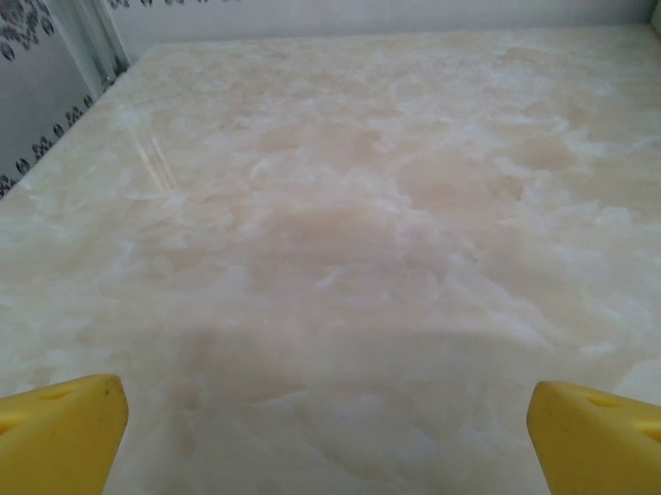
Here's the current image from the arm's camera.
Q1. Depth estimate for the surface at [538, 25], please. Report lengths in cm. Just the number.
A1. 38.1

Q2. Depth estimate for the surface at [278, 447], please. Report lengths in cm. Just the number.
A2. 14.9

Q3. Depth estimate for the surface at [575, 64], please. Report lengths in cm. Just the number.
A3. 32.4

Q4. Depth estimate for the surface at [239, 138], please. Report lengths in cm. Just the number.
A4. 29.3

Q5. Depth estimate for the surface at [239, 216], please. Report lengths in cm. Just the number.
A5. 23.7

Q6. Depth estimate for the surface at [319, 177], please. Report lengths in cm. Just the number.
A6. 25.4

